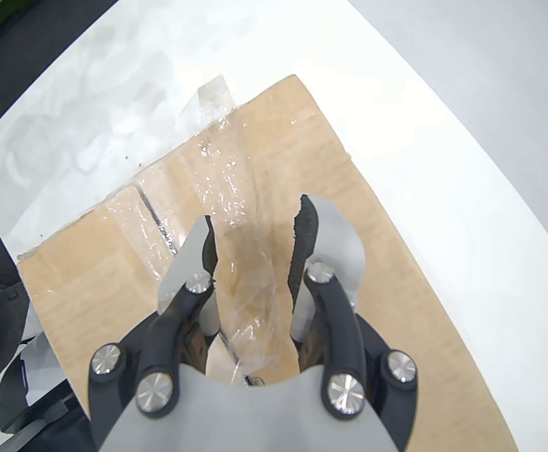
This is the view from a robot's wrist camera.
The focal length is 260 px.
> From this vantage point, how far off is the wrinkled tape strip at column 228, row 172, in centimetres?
14.9 centimetres.
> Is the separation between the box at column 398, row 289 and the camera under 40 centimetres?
yep
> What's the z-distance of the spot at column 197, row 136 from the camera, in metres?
About 0.151 metres from the camera.
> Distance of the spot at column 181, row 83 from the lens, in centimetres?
Somewhere near 31.3 centimetres.
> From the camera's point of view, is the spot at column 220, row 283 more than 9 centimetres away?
yep
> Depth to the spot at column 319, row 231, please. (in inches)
I'd say 3.8 inches.
